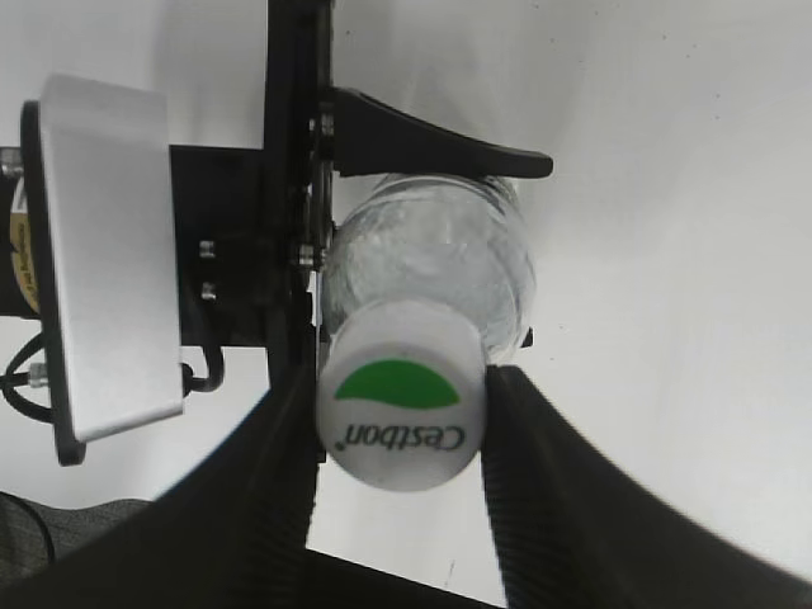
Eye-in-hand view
What is the up/down distance the TCP must travel in the tool frame to align with the white cap (meters)?
Answer: Go 0.013 metres up.
What is the up/down distance the TCP must travel in the tool frame to align with the bottle at pixel 429,279 (meters)?
Answer: Go 0.009 metres up.
Along the viewing direction, how far away is the white cap (meters)?
Answer: Depth: 0.107 metres.
